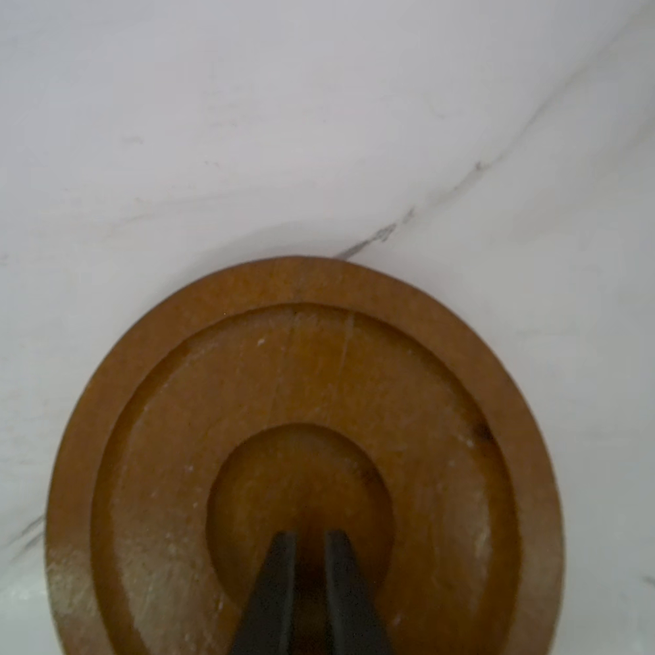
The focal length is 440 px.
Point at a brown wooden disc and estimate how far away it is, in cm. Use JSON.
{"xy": [299, 400], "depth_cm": 9.7}
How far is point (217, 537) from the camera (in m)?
0.097
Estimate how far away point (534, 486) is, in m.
0.089
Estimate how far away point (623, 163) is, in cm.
10.5
